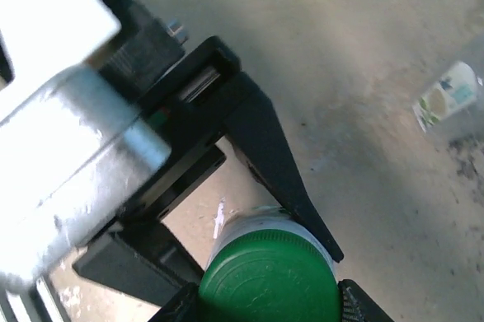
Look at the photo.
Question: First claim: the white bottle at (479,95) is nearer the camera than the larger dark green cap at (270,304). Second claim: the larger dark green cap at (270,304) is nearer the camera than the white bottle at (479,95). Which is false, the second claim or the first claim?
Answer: The first claim

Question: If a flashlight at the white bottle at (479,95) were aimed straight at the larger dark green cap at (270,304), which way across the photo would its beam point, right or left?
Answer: Left

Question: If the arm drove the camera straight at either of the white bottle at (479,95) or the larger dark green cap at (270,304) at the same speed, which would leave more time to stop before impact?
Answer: The white bottle

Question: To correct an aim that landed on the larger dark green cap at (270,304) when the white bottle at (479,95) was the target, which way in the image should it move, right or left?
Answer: Right

